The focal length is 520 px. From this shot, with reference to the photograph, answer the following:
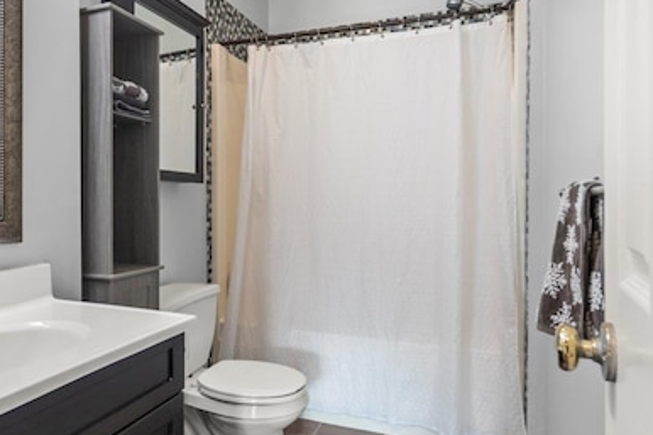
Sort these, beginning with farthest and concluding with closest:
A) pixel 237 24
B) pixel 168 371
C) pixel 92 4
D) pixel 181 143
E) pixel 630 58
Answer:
pixel 237 24 > pixel 181 143 > pixel 92 4 > pixel 168 371 > pixel 630 58

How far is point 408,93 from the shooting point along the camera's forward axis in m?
2.45

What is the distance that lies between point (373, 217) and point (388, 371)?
28.2 inches

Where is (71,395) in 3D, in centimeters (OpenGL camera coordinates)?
(-46, -32, -89)

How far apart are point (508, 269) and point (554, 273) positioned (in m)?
1.18

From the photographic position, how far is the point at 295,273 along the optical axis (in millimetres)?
2651

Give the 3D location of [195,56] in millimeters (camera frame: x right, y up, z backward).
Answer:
(-619, 759, -2352)

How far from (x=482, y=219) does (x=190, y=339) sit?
135 centimetres

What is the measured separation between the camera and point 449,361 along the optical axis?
244cm

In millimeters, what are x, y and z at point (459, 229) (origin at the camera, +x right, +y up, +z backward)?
(557, -45, -2391)

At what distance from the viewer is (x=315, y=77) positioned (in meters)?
2.57

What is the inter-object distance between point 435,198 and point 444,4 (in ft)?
4.35

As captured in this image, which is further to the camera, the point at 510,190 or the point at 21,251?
the point at 510,190

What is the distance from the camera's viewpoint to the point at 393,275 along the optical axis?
2512mm

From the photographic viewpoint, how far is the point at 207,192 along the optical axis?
2.62 m

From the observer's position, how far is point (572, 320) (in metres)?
1.16

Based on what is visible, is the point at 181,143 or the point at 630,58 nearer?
the point at 630,58

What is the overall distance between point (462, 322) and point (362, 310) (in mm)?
439

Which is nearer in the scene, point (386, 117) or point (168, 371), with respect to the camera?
point (168, 371)

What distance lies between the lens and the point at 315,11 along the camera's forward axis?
3275 mm

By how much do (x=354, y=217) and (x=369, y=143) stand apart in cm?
36

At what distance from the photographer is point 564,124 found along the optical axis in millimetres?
1739

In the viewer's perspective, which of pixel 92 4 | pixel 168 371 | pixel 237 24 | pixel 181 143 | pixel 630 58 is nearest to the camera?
pixel 630 58
